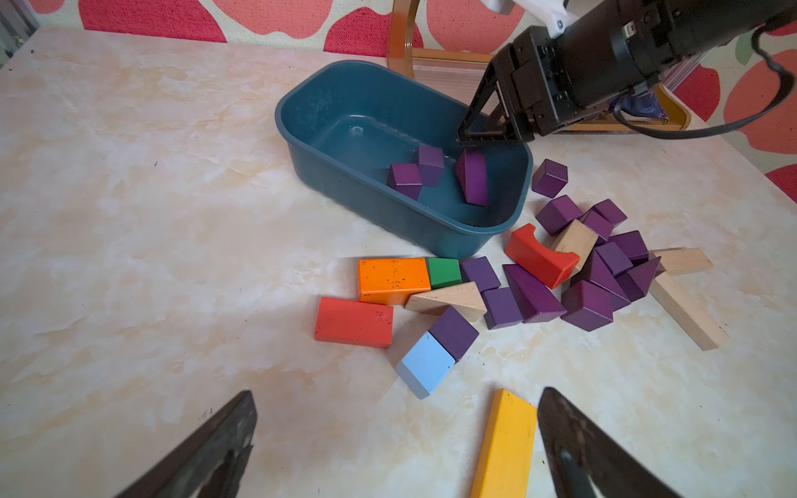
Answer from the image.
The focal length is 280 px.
### What's the grasp width for the orange block at pixel x=391, y=279 (cm)? Roughly is fine. Return JSON.
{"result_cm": 4}

### Kindly provide the distance between the dark teal plastic storage bin at pixel x=355, y=120 and the light-blue block at pixel x=424, y=365. Give it in cm. Roughly is fine. Return JSON.
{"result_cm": 29}

### Between the light-blue block at pixel x=424, y=365 and the orange block at pixel x=391, y=279, which is at greater depth? Return JSON.
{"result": "orange block"}

### When you look at this picture and think about how far things are from the camera, which would you say is nearer, the dark teal plastic storage bin at pixel x=355, y=120 or the long yellow block at pixel x=507, y=447? Return JSON.
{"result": "long yellow block"}

### Measure the long yellow block at pixel x=507, y=447 to the orange block at pixel x=391, y=279, straight line. Give it in cm. Roughly is fine. Return JSON.
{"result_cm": 14}

### What's the real length of the orange block at pixel x=391, y=279, longest dimension (cm)? Roughly is fine. Return JSON.
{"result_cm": 6}

